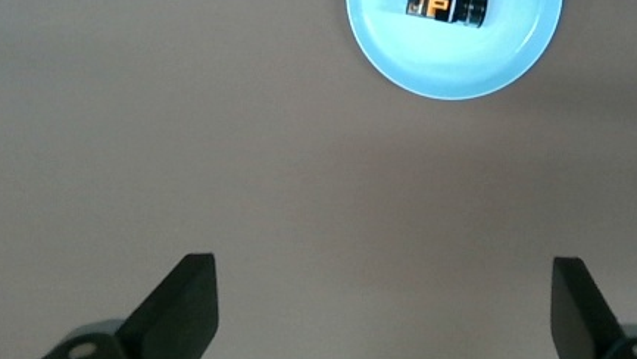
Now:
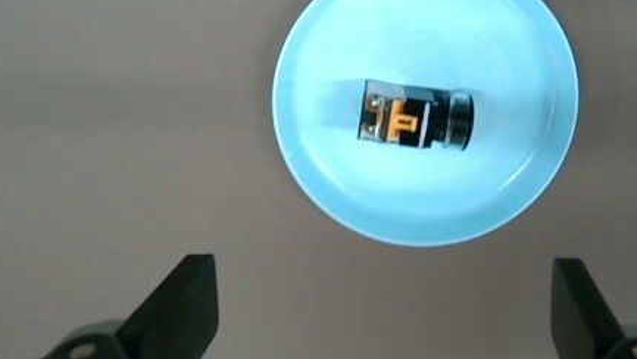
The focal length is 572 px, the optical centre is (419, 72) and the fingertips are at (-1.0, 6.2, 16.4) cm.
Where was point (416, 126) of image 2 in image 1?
[447, 6]
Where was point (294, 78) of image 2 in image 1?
out of view
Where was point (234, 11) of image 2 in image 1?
out of view
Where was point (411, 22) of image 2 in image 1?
out of view
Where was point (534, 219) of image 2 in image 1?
[528, 88]
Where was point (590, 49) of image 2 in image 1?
out of view
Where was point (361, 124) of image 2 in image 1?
[408, 4]
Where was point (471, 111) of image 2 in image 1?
[486, 0]
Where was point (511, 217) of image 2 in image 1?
[510, 81]
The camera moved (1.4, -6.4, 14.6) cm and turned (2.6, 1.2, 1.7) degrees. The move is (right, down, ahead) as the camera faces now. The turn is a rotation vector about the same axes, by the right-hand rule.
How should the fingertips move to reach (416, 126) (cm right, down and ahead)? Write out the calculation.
Match in image 1: (447, 6)
Lens distortion: small
Corrected for the turn = (447, 6) rotated by (-2.6, -1.2, -1.7) degrees = (433, 32)
Shift in y = 32 - 126 = -94 px
Pixels from centre = 32 - 72 = -40 px
Depth = (focal length × move down - pixels from centre × move ahead) / shift = (572 × (-6.4) - (-40) × 14.6) / (-94) = (-3660.8 - (-584)) / (-94) = -3076.8 / (-94) = 32.7 cm
Right of the camera = (x - centre x) × depth / focal length = (416 - 419) × 32.7 / 572 = -0.2 cm
Down from the camera = (y - centre y) × depth / focal length = (126 - 72) × 32.7 / 572 = 3.1 cm
From the fingertips = (right, down, depth) - fingertips = (-0.2, 3.1, 32.7) - (-1.0, 6.2, 16.4) = (0.8, -3.1, 16.3) cm
Between the fingers? no
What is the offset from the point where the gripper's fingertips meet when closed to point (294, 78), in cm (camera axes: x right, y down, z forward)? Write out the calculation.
Match in image 1: out of view, so can't triangulate
Estimated depth ≈ 34.9 cm
Right of the camera = (x - centre x) × depth / focal length = (294 - 419) × 34.9 / 572 = -7.6 cm
Down from the camera = (y - centre y) × depth / focal length = (78 - 72) × 34.9 / 572 = 0.4 cm
From the fingertips = (right, down, depth) - fingertips = (-7.6, 0.4, 34.9) - (-1.0, 6.2, 16.4) = (-6.6, -5.8, 18.5) cm
Between the fingers? no
